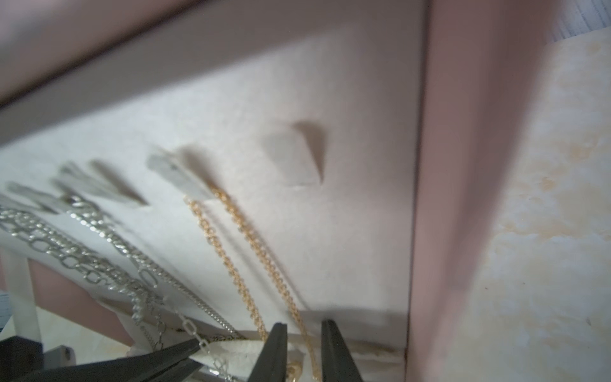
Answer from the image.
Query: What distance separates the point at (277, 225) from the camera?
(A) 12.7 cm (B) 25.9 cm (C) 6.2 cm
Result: (C) 6.2 cm
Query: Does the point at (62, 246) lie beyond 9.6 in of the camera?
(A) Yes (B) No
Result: (B) No
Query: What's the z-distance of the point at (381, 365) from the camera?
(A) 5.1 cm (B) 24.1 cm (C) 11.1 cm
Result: (C) 11.1 cm
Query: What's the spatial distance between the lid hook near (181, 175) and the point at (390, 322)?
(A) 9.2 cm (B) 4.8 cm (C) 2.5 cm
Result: (A) 9.2 cm
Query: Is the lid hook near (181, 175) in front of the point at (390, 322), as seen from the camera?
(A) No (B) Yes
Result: (B) Yes
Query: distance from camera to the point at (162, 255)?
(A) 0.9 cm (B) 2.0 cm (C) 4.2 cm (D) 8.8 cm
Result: (D) 8.8 cm
